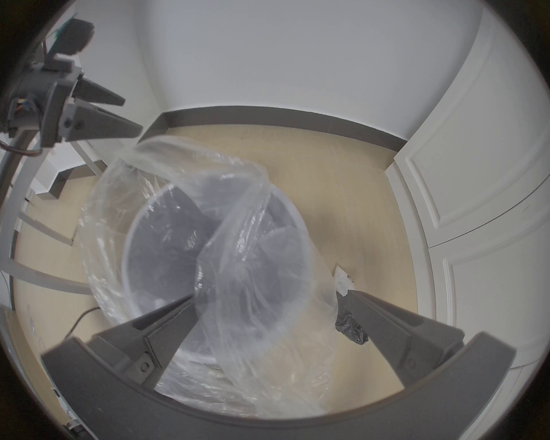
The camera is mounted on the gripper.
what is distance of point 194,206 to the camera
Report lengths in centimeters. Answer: approximately 19.0 cm
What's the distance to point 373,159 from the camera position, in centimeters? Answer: approximately 61.4 cm
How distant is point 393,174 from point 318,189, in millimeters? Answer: approximately 386 mm
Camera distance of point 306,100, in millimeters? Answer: approximately 507 mm
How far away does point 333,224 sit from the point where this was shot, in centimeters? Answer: approximately 44.9 cm
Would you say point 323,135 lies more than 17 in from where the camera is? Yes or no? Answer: yes
